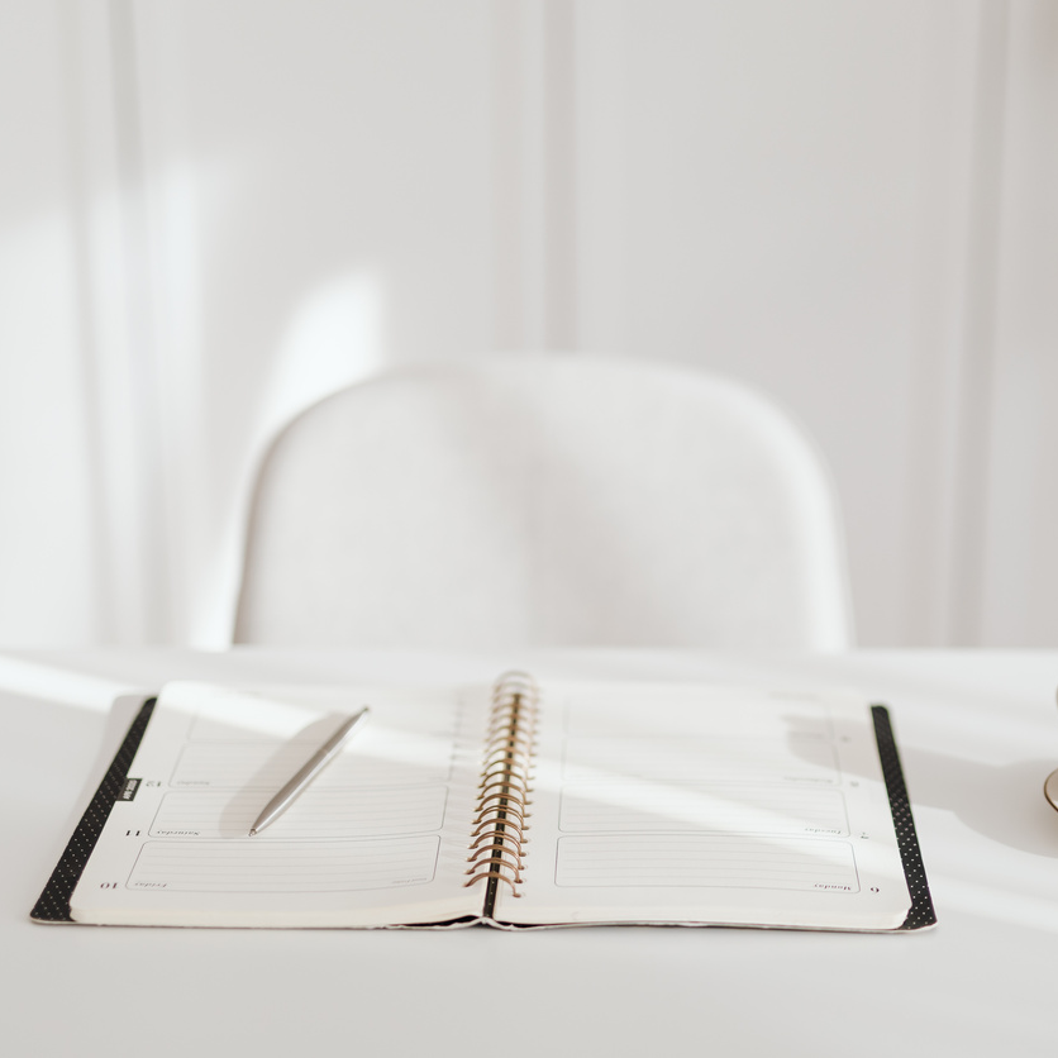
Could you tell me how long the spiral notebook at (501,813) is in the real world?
0.353 m

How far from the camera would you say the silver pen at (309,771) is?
0.913 m

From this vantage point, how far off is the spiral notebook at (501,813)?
0.869 m

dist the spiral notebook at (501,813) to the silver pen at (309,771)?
0.099 m

